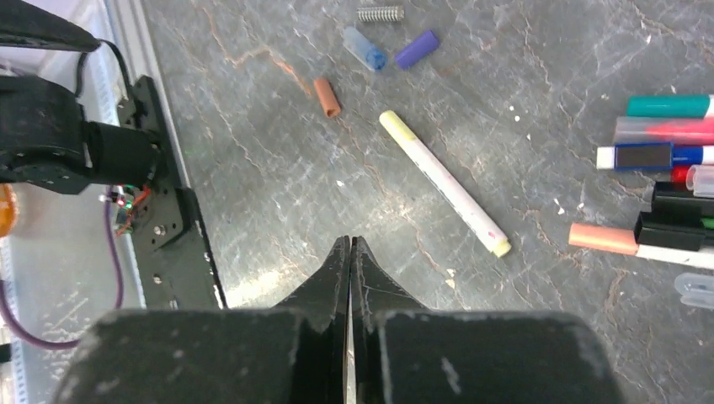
the spot at pixel (647, 158) depth value (cm)	18
the spot at pixel (499, 33) depth value (cm)	23
the spot at pixel (514, 215) depth value (cm)	22
the spot at pixel (187, 199) depth value (cm)	38
the spot at pixel (562, 94) depth value (cm)	21
